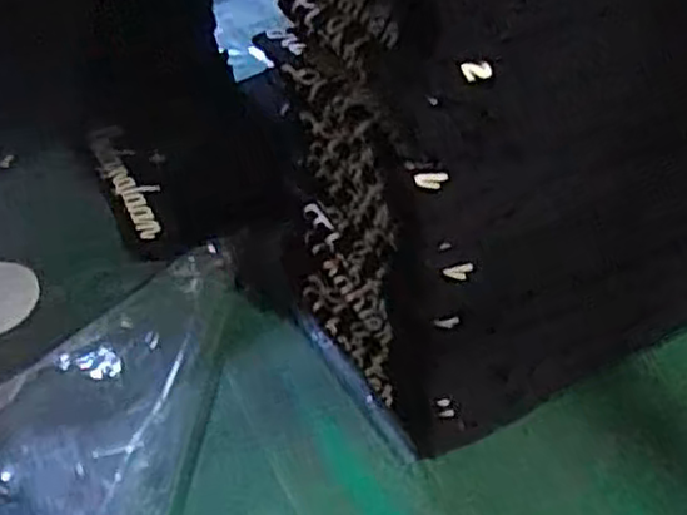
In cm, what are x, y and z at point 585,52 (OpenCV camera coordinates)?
(13.0, -11.1, 51.0)

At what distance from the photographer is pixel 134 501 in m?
0.631

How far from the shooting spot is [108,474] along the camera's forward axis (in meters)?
0.645

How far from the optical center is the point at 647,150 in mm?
573

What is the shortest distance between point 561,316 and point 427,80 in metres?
0.223

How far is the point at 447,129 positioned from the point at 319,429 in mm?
258

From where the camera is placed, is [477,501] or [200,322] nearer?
[477,501]

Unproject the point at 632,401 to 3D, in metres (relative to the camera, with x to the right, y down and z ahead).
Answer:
(0.186, 0.092, 0.643)

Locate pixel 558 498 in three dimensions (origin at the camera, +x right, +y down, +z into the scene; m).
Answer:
(0.132, 0.148, 0.618)

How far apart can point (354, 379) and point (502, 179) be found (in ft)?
0.736

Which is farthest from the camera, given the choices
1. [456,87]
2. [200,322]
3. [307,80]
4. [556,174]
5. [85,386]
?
[200,322]

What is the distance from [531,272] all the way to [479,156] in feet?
0.352

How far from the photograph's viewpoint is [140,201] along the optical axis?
32.18 inches

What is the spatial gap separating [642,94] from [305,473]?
32.2cm

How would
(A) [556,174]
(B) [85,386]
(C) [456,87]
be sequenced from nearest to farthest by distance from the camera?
(C) [456,87], (A) [556,174], (B) [85,386]

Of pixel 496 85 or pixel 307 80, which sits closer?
pixel 496 85

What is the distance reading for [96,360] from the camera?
67.7 centimetres

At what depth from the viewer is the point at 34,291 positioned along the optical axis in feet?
2.586

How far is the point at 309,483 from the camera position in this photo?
2.098 feet

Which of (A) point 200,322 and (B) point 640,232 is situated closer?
(B) point 640,232

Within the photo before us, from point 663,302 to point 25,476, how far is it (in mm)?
456

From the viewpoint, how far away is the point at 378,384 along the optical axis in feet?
2.247

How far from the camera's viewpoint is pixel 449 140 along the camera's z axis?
515 millimetres
